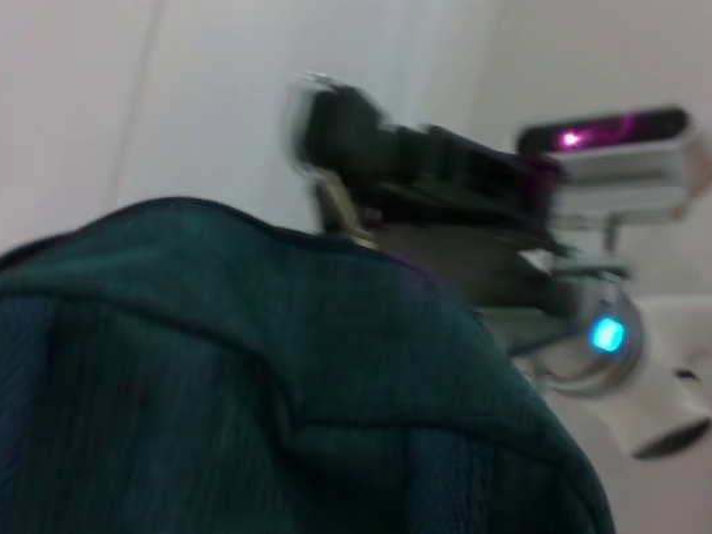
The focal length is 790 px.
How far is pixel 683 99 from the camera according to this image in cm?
139.6

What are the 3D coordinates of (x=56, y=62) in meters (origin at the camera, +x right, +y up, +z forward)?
(-0.197, 0.135, 0.528)

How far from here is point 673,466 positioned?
139.6 cm

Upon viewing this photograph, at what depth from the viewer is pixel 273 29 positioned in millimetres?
775

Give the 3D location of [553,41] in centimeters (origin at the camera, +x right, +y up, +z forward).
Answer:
(36.2, 41.6, 146.1)

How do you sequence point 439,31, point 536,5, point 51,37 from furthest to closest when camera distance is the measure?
point 536,5 > point 439,31 > point 51,37

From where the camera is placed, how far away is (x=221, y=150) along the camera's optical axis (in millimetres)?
744

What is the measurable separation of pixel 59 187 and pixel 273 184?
320 mm

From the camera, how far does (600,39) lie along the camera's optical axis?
1.438 meters

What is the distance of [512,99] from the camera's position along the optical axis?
1.483 meters

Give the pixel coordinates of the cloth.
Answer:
(213,393)

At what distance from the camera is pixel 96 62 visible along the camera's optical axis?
561 millimetres

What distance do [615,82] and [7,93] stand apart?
1.178m

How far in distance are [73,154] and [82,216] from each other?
0.161 feet

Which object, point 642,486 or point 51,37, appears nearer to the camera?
point 51,37

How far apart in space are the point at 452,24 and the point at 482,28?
0.609ft

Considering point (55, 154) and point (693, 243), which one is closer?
point (55, 154)

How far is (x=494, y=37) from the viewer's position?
149.3 cm
